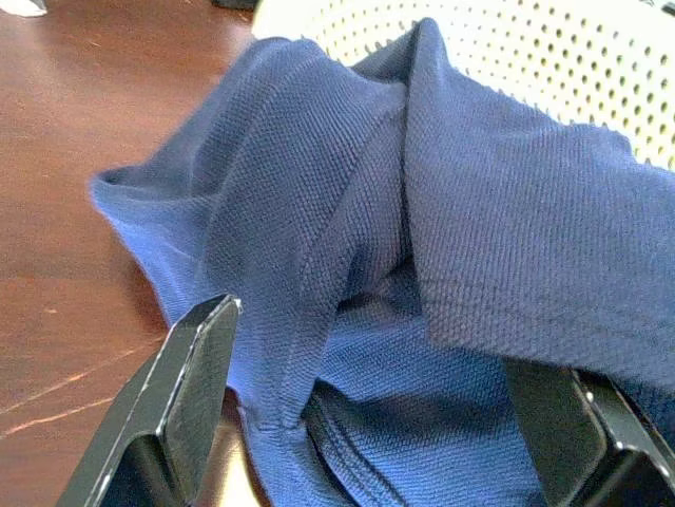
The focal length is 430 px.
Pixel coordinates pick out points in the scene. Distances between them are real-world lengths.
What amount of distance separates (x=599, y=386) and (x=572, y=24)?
0.310m

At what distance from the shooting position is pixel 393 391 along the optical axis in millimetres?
114

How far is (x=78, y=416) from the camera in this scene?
15.7cm

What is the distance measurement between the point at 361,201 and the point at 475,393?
5.6 centimetres

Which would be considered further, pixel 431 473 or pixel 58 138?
pixel 58 138

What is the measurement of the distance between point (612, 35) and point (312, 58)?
27.4 centimetres

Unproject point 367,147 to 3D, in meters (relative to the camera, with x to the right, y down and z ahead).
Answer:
(0.006, -0.025, 0.103)

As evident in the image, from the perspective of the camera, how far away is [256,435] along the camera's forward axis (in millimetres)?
125

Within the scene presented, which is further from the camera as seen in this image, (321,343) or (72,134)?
(72,134)

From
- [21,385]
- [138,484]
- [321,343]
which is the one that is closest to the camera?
[138,484]

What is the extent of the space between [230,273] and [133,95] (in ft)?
0.696

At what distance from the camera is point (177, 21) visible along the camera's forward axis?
0.341 metres

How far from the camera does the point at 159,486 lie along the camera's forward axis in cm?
6.9

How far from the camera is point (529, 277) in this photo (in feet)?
0.239

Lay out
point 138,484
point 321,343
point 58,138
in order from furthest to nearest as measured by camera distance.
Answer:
point 58,138
point 321,343
point 138,484

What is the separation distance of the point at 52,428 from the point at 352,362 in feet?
0.391

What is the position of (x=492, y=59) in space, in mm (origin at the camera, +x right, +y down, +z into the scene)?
(111, -140, 315)

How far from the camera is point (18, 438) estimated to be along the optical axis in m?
0.150

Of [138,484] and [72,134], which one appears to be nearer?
[138,484]

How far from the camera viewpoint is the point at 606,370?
0.070 meters

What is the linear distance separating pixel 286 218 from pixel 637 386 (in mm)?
79

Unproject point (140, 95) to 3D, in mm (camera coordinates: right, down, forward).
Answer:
(-129, -100, 278)

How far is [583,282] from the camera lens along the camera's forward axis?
7.3cm
